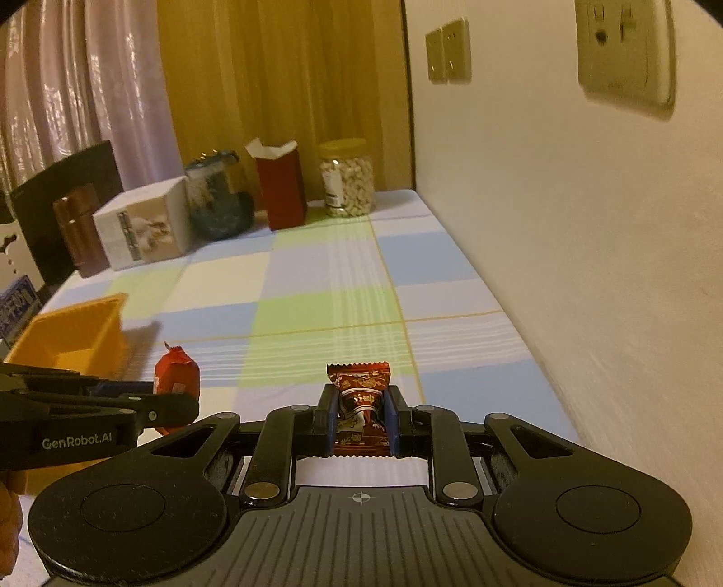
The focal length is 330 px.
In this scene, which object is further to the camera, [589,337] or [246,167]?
[246,167]

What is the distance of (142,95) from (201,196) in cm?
119.4

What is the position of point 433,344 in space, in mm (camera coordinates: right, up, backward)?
(75, -32, -335)

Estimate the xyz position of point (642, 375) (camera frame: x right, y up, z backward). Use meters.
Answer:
(0.181, -0.040, -0.157)

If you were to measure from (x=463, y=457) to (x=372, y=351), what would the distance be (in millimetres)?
270

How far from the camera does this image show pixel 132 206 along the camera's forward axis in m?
0.51

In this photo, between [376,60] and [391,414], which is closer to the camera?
[391,414]

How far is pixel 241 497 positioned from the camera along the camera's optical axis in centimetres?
5.4

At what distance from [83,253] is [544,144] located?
2.704 feet

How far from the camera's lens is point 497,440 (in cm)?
7.5

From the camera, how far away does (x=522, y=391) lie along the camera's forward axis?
0.27 metres

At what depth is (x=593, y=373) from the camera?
21.3 cm

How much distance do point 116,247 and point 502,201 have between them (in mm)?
681

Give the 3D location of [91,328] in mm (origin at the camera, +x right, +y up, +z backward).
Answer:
(-384, -22, -374)

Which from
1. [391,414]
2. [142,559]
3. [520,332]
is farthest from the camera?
[520,332]

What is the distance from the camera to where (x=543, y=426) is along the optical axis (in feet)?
0.79

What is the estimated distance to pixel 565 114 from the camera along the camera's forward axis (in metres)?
0.19

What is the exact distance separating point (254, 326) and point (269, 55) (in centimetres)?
53.7

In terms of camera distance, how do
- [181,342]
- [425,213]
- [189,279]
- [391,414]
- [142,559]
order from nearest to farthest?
[142,559] < [391,414] < [181,342] < [189,279] < [425,213]

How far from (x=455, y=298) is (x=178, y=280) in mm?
433

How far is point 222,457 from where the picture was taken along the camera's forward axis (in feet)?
0.23

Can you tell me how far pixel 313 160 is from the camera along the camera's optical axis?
65.5 centimetres

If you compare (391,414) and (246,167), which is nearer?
(391,414)
